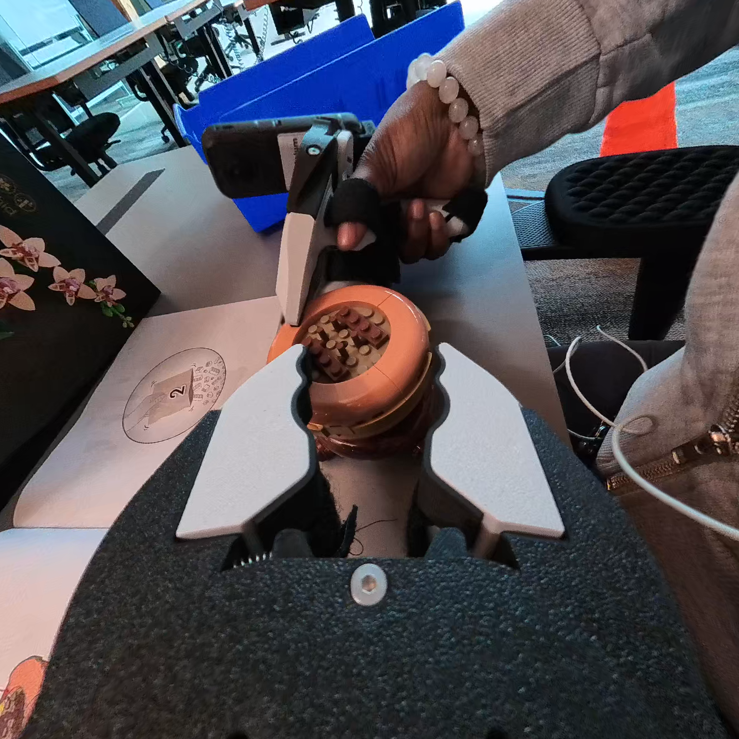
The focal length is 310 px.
The open instruction booklet @ (160,380) vs point (81,141): is the first one nearer the camera?
Answer: Yes
The round salmon-coloured lego pot @ (400,360) vs the grey table @ (192,239): is the first one nearer the camera?
Answer: Yes
The black chair @ (647,192) vs point (23,101): is the first one nearer the camera?
Answer: Yes
The blue bin @ (320,80) vs point (155,275): is the first one nearer the camera?
Answer: Yes
Point (357,465) vs point (477,338): is the first one nearer the camera?
Answer: Yes
Point (712,333) vs point (378,182): is the first one nearer the camera?
Answer: Yes
Length of the straight line joining the grey table @ (192,239) and the black chair @ (647,192)?
Answer: 488 millimeters
Based on this photo, what's the distance between point (23,101) and point (357,465)?
Answer: 2747 millimeters
